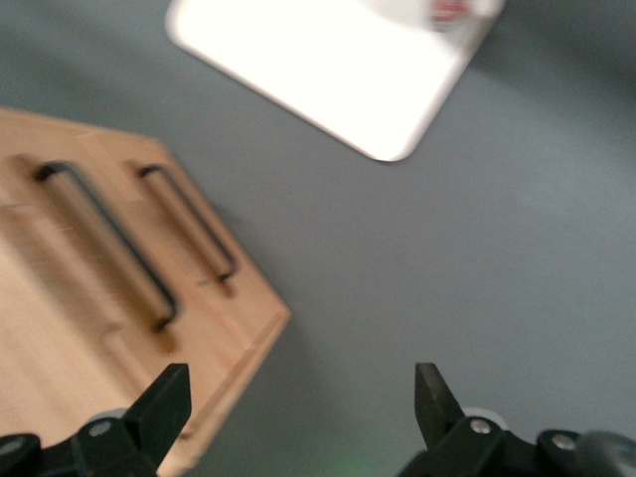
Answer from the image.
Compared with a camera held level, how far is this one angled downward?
77 deg

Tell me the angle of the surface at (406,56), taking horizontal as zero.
1 deg

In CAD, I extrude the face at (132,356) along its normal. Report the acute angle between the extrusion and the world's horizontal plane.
2 deg

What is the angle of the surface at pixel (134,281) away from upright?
32 deg

